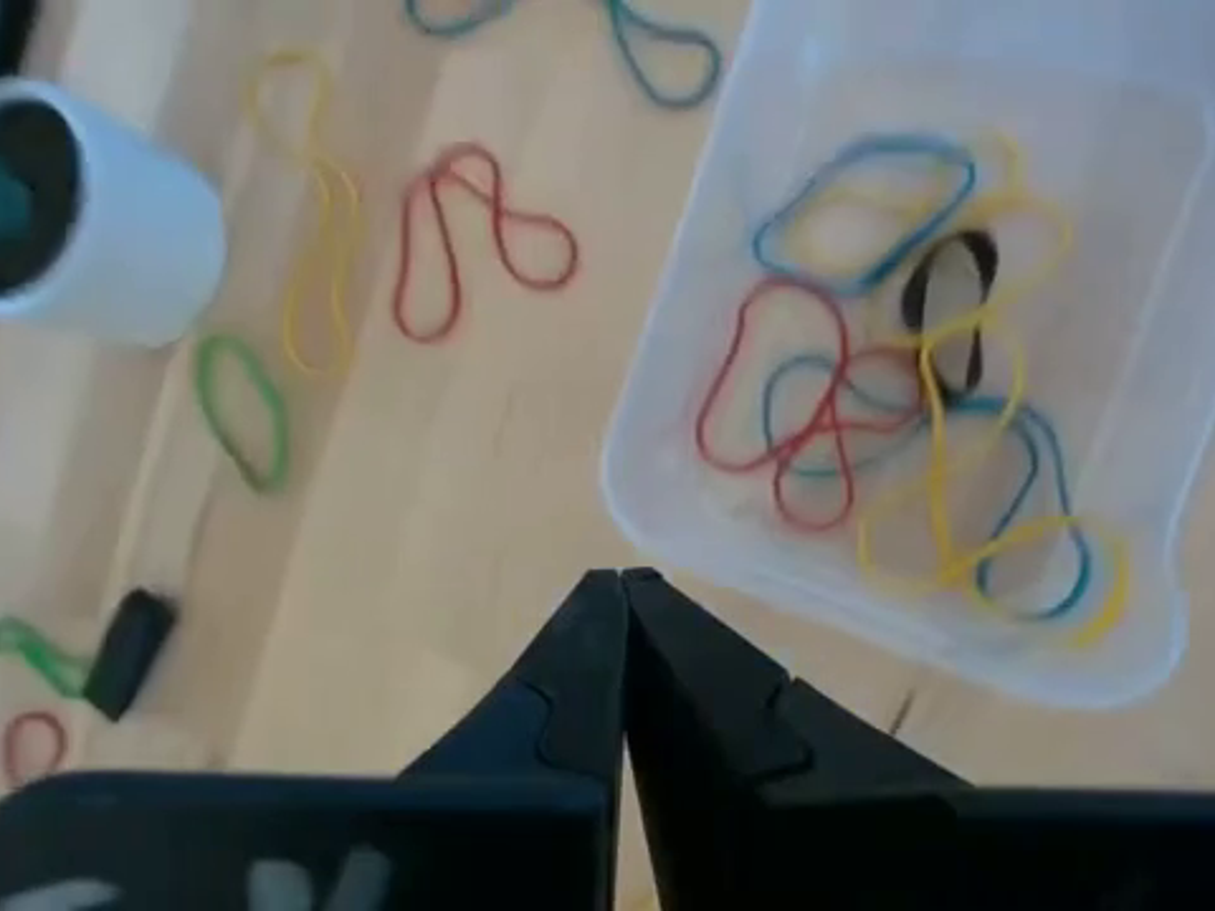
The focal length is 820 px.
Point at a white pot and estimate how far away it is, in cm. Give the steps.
Location: (125, 287)
Opposite edges: (60, 328), (107, 116)
Span in the image = sqrt((107 - 60)**2 + (328 - 116)**2) = 217 px
True span ~ 8.6 cm
Distance = focal length * true span / span in the image = 820 * 8.6 / 217 = 32.5 cm
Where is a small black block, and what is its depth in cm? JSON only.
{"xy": [143, 623], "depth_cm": 35.8}
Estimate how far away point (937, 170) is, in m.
0.27
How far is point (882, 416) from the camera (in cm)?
27.0
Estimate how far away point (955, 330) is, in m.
0.26
